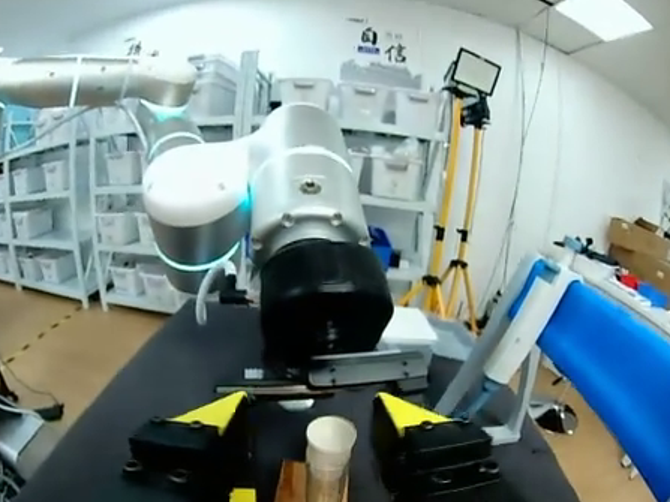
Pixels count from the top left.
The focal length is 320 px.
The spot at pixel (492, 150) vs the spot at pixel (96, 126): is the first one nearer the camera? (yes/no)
no

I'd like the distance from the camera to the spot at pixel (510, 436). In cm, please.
35 cm

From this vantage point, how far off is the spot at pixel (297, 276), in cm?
14 cm

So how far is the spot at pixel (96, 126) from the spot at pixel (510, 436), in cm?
265 cm

